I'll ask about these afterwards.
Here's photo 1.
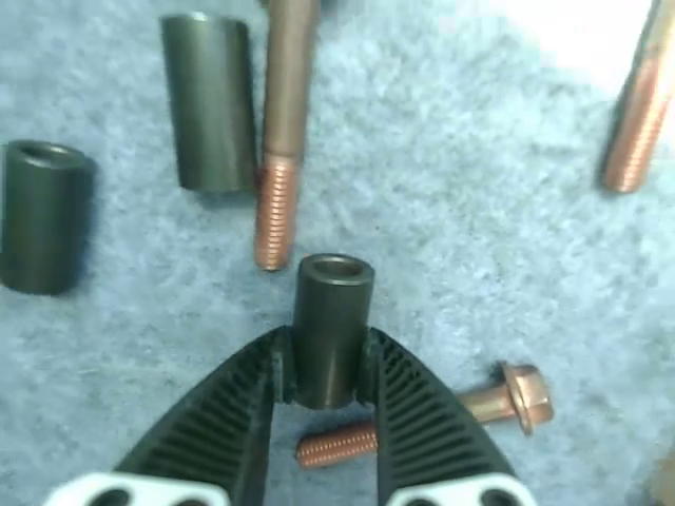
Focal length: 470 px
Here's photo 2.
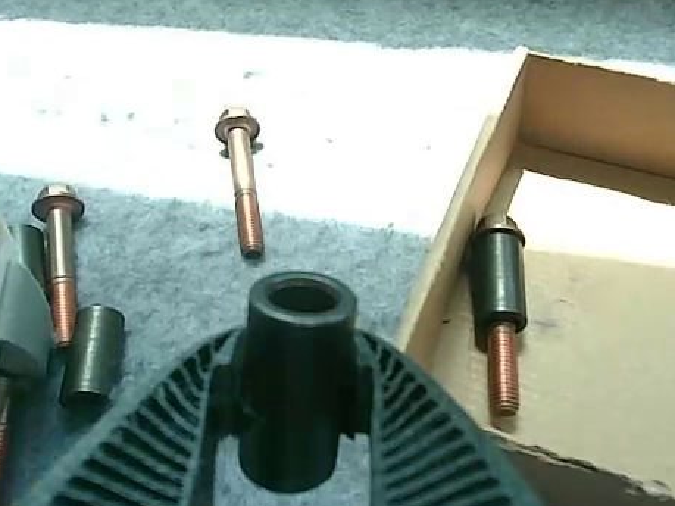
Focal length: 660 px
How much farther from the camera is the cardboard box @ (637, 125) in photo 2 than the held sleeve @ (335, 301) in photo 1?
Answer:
161 mm.
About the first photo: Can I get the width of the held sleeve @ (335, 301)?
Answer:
17 mm.
